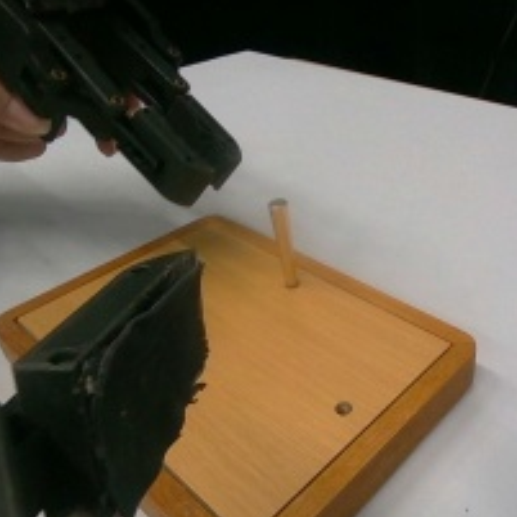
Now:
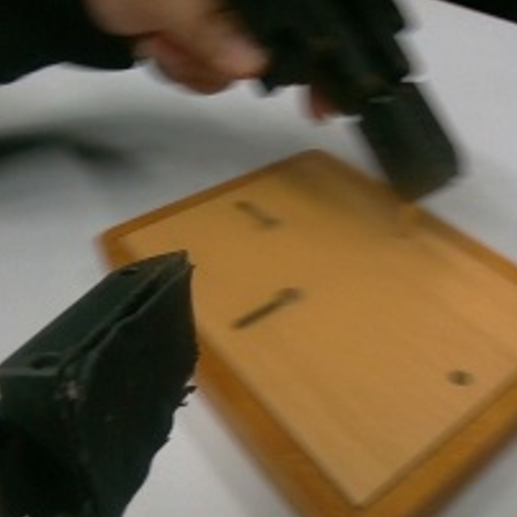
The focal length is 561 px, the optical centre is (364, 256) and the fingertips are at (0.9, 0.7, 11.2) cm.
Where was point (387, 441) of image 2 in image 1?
[274, 475]
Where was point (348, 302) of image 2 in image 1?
[239, 352]
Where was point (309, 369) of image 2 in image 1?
[201, 418]
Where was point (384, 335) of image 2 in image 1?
[273, 378]
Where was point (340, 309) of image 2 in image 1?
[232, 359]
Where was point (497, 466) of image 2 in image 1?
[388, 488]
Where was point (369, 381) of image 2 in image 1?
[257, 423]
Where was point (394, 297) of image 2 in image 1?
[283, 342]
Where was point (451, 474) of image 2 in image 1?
[333, 498]
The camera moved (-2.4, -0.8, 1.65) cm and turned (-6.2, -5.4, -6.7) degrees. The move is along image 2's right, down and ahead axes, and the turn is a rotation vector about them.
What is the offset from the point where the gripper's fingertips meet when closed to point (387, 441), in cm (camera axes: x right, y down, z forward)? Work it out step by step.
Same point in image 1: (274, 475)
Lens distortion: small
Without the rotation = (274, 475) rotated by (6.2, 5.4, 6.7) degrees = (309, 397)
Parallax in x = 309 - 387 = -78 px
Pixels from centre = 309 - 364 = -55 px
Depth = (focal length × move right - pixels from centre × move ahead) / parallax = (561 × (-2.4) - (-55) × 1.65) / (-78) = (-1346.4 - (-90.75)) / (-78) = -1255.65 / (-78) = 16.1 cm
Right of the camera = (x - centre x) × depth / focal length = (387 - 364) × 16.1 / 561 = 0.7 cm
Down from the camera = (y - centre y) × depth / focal length = (441 - 256) × 16.1 / 561 = 5.3 cm
From the fingertips = (right, down, depth) - fingertips = (0.7, 5.3, 16.1) - (0.9, 0.7, 11.2) = (-0.2, 4.6, 4.9) cm
Would the fingertips close on that exact spot? no
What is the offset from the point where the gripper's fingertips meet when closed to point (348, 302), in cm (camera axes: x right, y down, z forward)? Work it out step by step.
Same point in image 1: (239, 352)
Lens distortion: small
Without the rotation = (239, 352) rotated by (6.2, 5.4, 6.7) degrees = (288, 278)
Parallax in x = 288 - 348 = -60 px
Pixels from centre = 288 - 364 = -76 px
Depth = (focal length × move right - pixels from centre × move ahead) / parallax = (561 × (-2.4) - (-76) × 1.65) / (-60) = (-1346.4 - (-125.4)) / (-60) = -1221 / (-60) = 20.4 cm
Right of the camera = (x - centre x) × depth / focal length = (348 - 364) × 20.4 / 561 = -0.6 cm
Down from the camera = (y - centre y) × depth / focal length = (302 - 256) × 20.4 / 561 = 1.7 cm
From the fingertips = (right, down, depth) - fingertips = (-0.6, 1.7, 20.4) - (0.9, 0.7, 11.2) = (-1.5, 1.0, 9.2) cm
Would the fingertips close on that exact spot? no
